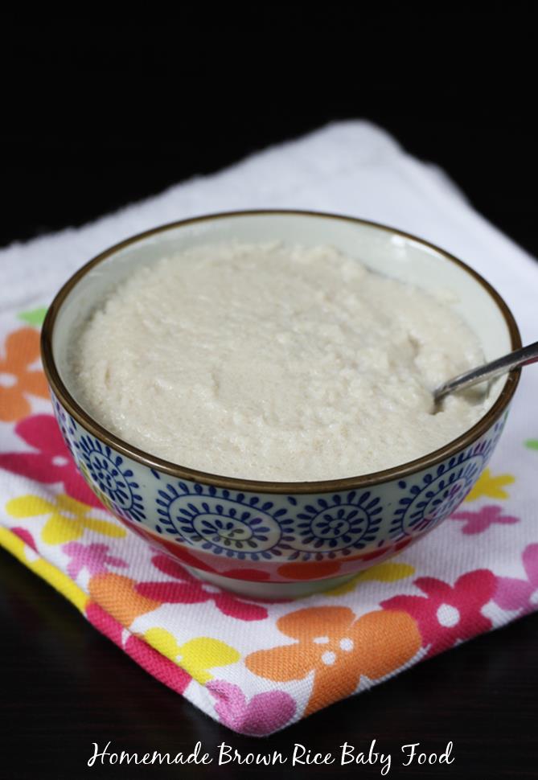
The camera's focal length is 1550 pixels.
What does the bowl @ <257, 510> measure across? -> Roughly 10.8 cm
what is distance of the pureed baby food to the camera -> Roughly 40.9 cm
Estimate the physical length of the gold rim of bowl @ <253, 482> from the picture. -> Roughly 11.2 cm
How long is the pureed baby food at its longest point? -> Roughly 11.0 cm
